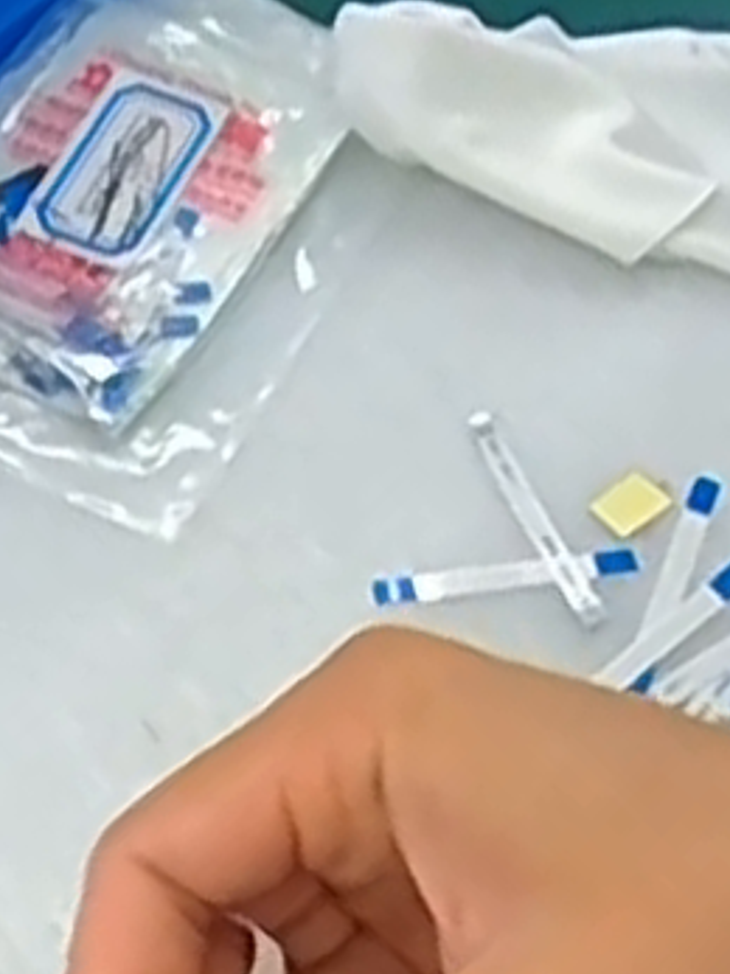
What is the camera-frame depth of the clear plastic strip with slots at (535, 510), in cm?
34.7
